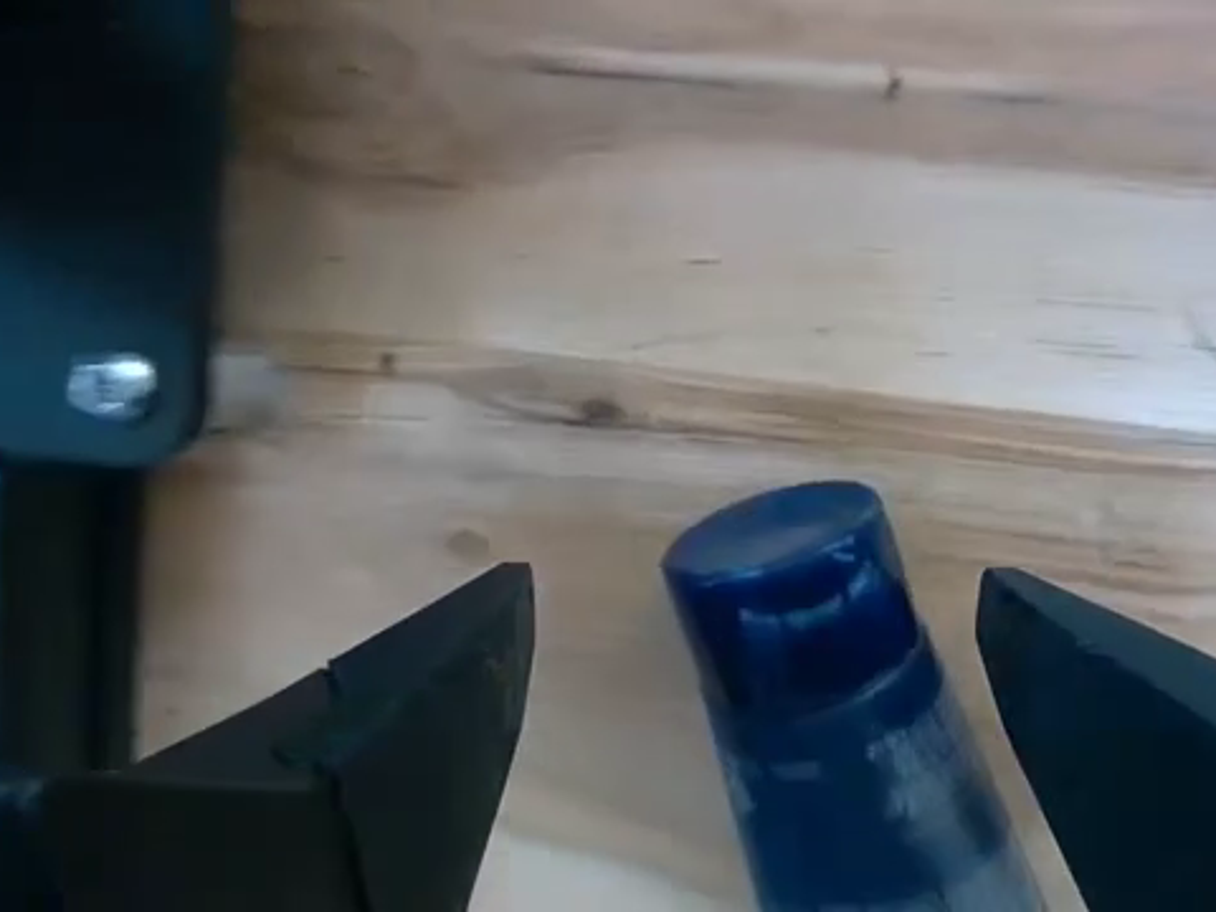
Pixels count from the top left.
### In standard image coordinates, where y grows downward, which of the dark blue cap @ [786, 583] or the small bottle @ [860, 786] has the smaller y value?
the dark blue cap

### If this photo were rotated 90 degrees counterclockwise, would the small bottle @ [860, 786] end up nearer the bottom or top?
top

